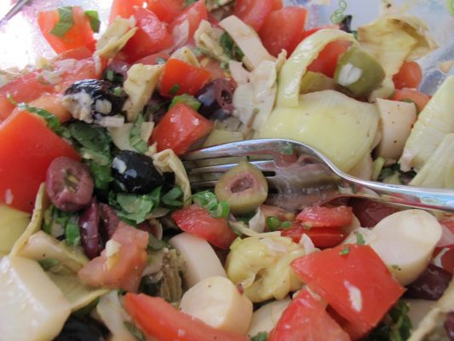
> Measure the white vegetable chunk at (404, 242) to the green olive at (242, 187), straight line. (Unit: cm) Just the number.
6.3
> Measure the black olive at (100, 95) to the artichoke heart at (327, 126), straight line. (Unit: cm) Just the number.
8.3
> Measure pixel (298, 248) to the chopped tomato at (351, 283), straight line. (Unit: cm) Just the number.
3.2
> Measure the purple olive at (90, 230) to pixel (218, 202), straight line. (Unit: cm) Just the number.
4.7
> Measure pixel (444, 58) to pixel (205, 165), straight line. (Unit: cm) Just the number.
14.5
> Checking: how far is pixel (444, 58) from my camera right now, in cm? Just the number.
36.7
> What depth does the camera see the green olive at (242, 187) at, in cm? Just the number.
28.0
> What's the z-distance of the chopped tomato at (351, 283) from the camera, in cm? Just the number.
23.1
